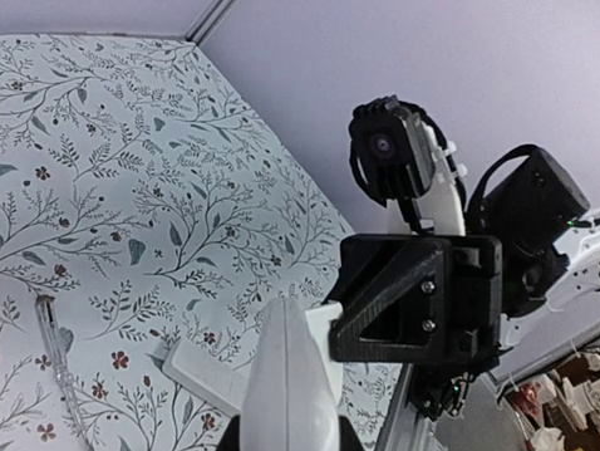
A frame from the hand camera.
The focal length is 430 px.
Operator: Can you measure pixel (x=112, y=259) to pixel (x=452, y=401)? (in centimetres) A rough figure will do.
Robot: 59
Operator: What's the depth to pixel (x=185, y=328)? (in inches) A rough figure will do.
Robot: 16
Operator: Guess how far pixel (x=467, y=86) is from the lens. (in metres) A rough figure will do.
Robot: 0.69
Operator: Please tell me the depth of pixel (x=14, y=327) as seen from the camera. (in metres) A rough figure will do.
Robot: 0.27
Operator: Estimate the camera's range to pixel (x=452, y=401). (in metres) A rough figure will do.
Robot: 0.67
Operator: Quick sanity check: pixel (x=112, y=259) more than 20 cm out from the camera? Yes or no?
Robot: Yes
